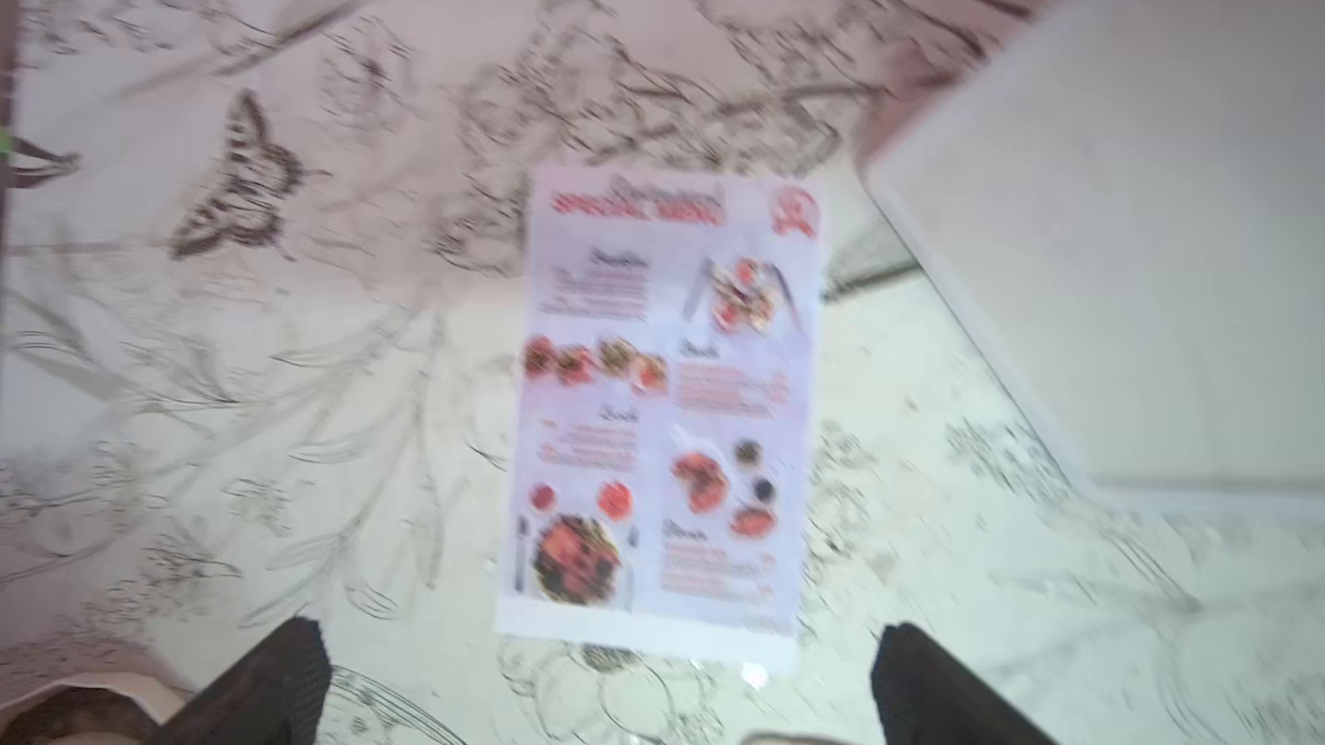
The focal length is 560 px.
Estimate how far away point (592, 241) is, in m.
0.272
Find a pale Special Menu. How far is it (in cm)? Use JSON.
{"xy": [659, 454], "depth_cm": 26.3}
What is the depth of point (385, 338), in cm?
27.9
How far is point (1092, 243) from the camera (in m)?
0.196
